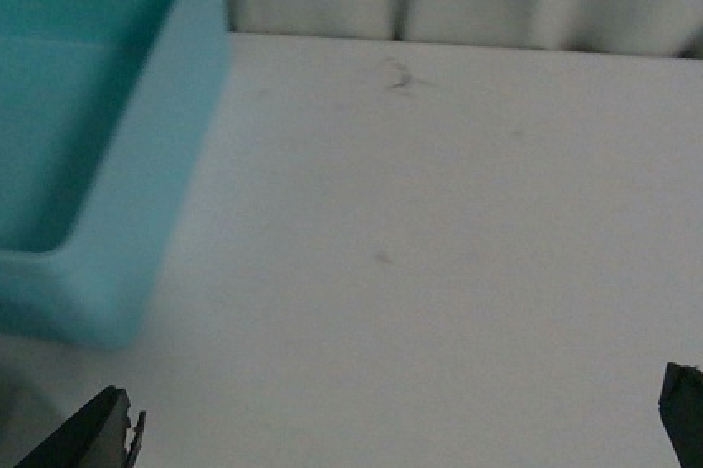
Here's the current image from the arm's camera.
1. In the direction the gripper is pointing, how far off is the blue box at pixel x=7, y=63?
0.381 m.
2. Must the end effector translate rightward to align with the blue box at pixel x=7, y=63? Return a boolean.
False
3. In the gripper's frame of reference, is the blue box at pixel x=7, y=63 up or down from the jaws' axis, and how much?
Down 0.050 m.
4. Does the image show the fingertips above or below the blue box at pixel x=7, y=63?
Below.
